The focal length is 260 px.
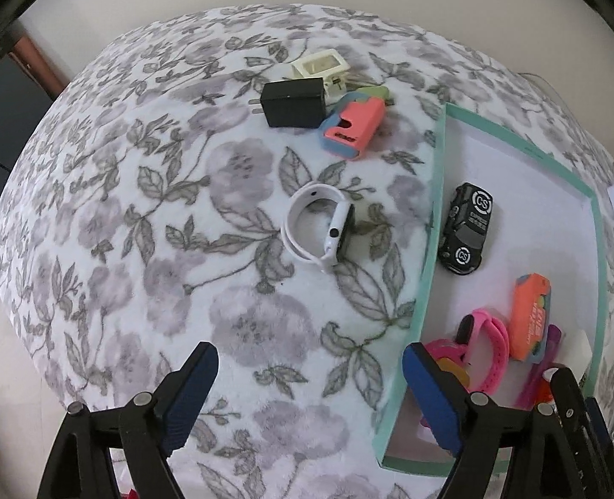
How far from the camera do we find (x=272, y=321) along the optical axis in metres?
0.175

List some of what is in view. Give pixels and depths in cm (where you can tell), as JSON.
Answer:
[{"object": "white smartwatch", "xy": [323, 225]}, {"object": "black charger", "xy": [295, 103], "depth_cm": 19.1}, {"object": "floral blanket", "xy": [140, 238], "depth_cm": 19.8}]

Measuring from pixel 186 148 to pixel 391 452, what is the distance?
1.038 ft

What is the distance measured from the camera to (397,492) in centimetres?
12.8

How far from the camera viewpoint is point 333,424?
15.2 centimetres

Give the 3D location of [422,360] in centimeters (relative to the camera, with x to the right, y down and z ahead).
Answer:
(4.5, 4.2, 8.7)

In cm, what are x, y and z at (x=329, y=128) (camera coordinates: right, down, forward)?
(1.8, -9.9, 19.6)

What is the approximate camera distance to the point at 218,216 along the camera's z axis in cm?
20.0

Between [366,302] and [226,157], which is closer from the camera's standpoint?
[366,302]

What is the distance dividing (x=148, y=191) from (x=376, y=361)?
9.69 inches

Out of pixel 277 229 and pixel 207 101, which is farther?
pixel 207 101

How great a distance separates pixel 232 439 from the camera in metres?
0.150

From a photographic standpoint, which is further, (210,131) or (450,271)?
(210,131)

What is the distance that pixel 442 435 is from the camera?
0.058 meters

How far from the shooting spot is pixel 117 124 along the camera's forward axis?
0.253m

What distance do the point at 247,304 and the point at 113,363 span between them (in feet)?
0.474

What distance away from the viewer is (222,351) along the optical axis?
0.560 feet

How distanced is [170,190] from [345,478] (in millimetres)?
281
